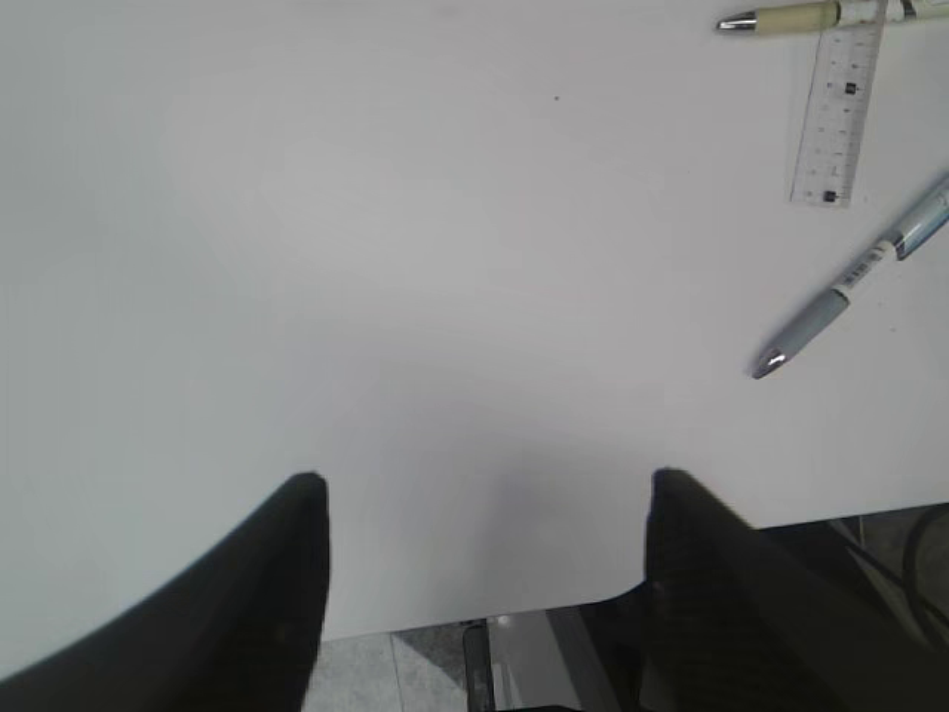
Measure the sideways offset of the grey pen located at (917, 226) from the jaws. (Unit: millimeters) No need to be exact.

Should be 206 millimetres to the right.

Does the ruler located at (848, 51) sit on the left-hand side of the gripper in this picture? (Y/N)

N

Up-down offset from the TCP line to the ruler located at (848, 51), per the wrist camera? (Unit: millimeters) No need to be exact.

A correction of 72 millimetres up.

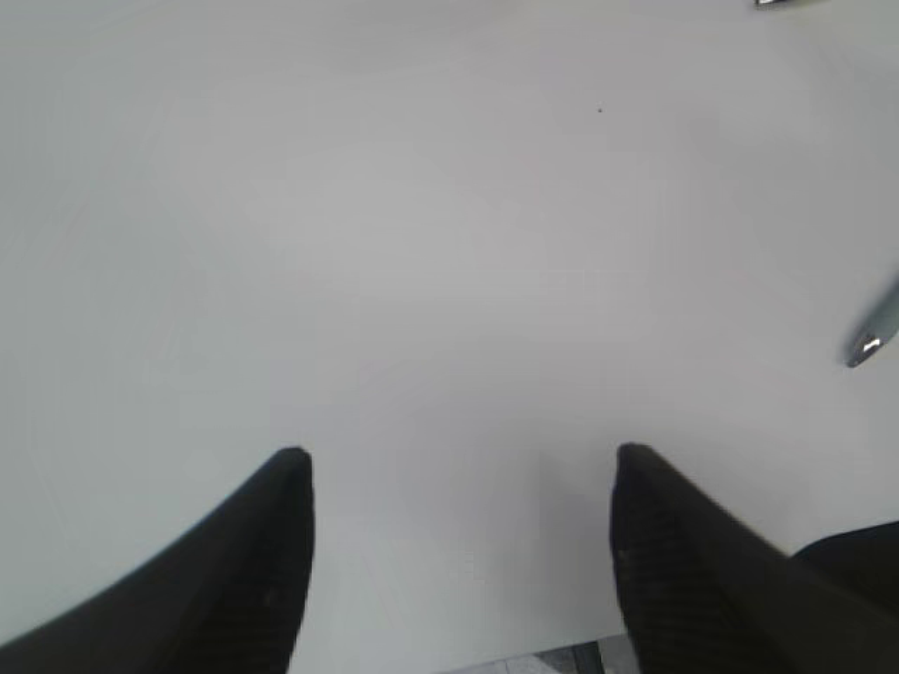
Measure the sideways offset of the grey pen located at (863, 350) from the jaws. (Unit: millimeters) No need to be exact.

Should be 181 millimetres to the right.

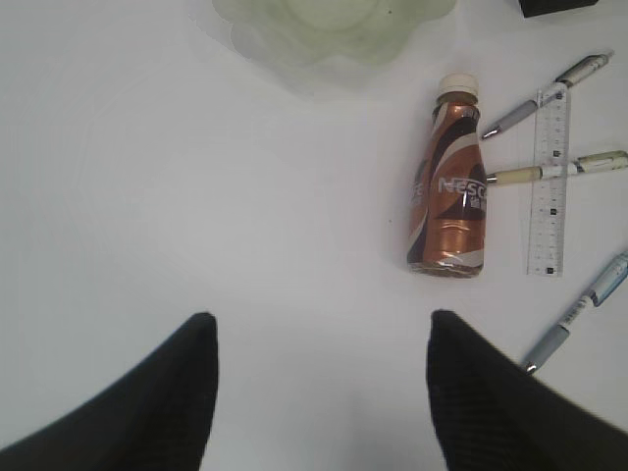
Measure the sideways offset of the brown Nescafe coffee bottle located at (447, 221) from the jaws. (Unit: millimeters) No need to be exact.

Should be 94 millimetres to the right.

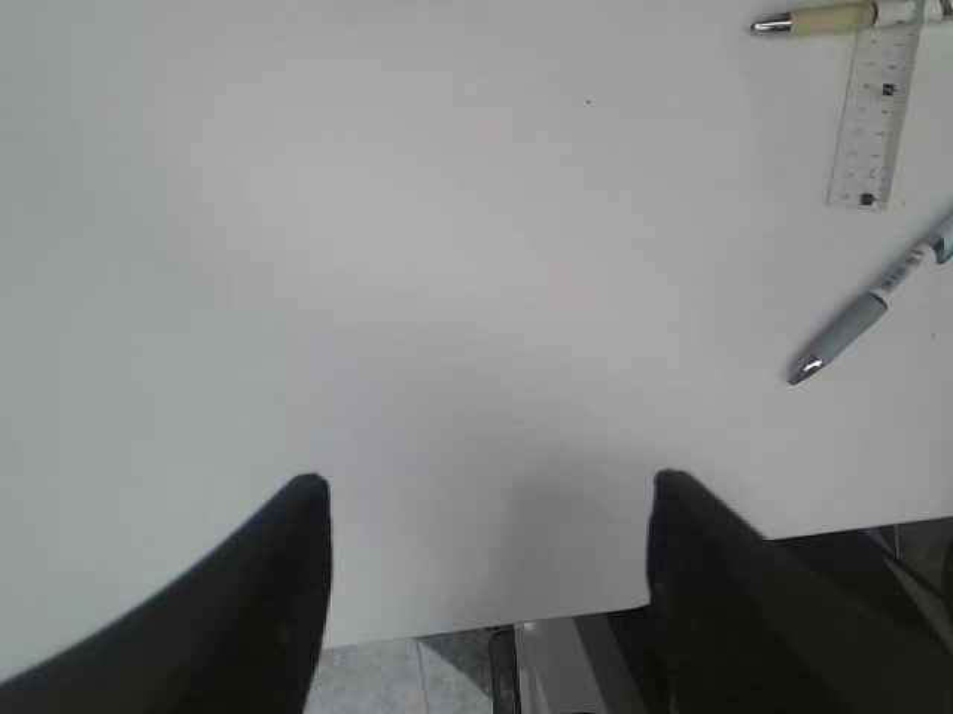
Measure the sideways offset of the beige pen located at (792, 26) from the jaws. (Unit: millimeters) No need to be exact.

Should be 140 millimetres to the right.

